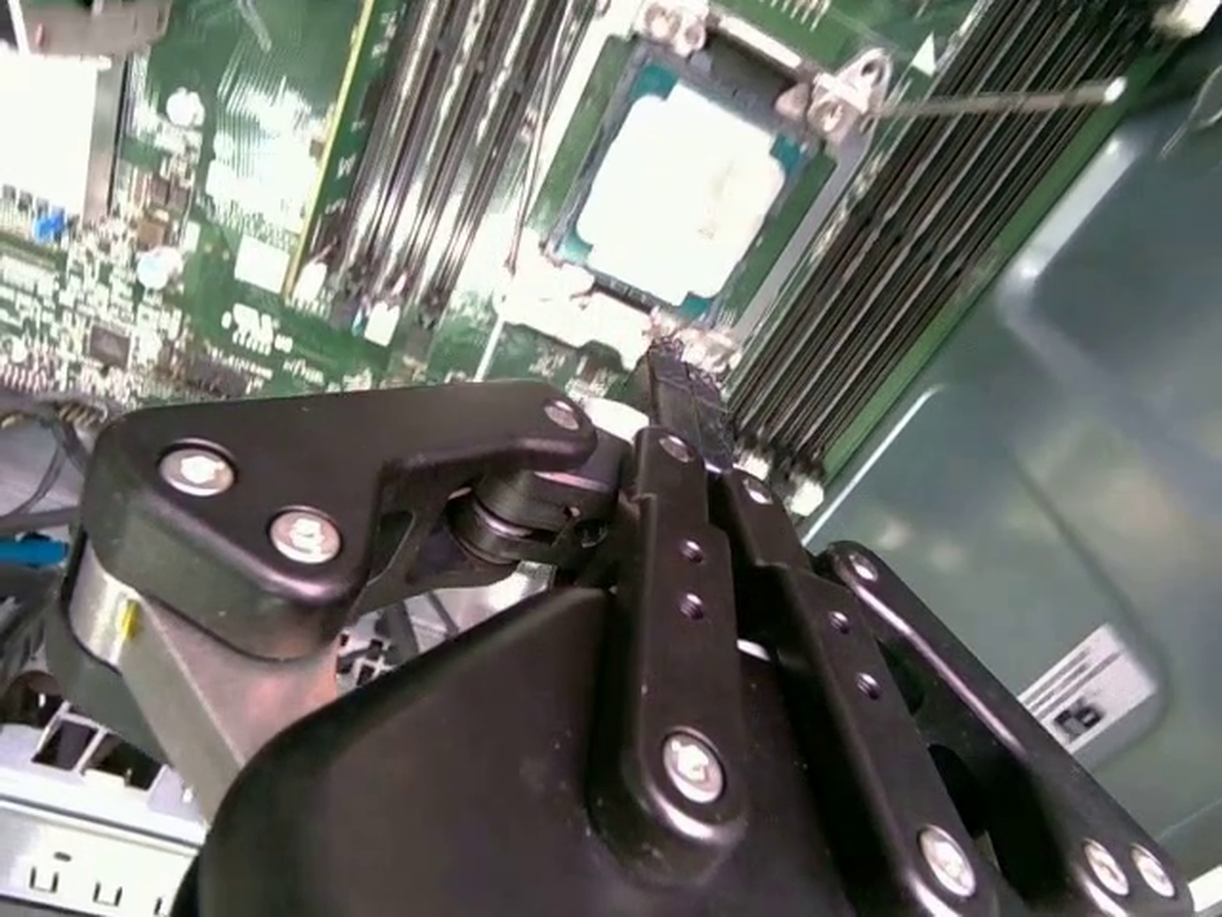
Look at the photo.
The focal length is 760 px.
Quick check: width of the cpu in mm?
43 mm.

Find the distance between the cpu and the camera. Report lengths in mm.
189 mm.

